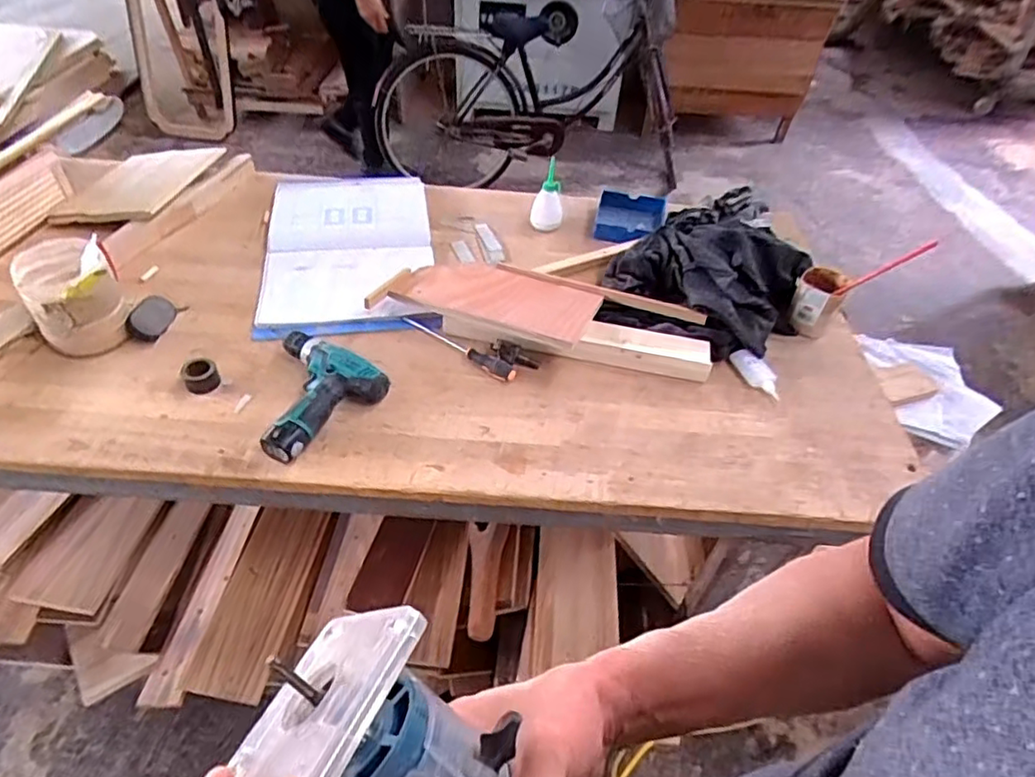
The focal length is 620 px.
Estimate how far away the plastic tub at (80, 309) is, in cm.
90.7
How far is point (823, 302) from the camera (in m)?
1.02
